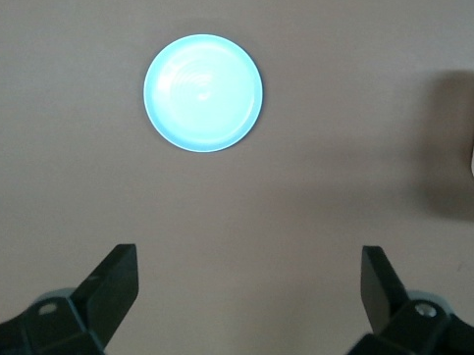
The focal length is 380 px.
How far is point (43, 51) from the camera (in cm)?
60.0
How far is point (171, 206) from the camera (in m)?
0.623
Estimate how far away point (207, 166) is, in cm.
62.3
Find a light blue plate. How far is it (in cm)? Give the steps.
Position in the image: (203, 90)
Edge pixels: (144, 93), (261, 93)
Span in the image = 261 − 144 = 117 px
Physical span ≈ 18.4 cm
Distance = focal length × physical span ÷ span in the image = 380 × 18.4 ÷ 117 = 59.8 cm
